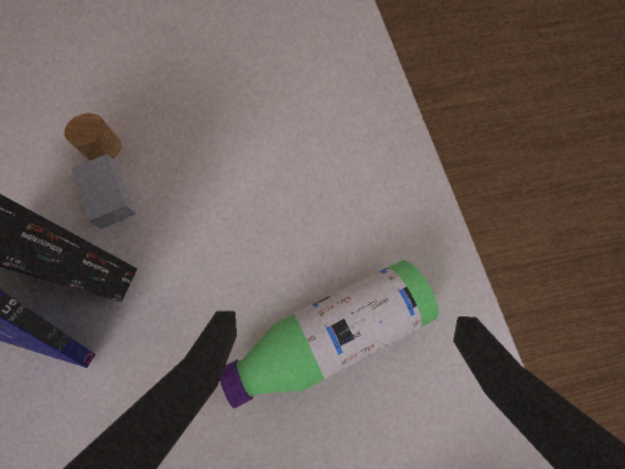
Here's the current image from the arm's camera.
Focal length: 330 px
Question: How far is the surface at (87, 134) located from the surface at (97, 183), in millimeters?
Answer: 48 mm

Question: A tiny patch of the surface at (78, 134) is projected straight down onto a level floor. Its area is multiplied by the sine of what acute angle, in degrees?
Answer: 90°

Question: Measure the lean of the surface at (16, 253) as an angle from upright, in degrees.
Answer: 0°

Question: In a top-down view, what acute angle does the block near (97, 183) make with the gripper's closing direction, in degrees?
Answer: 61°

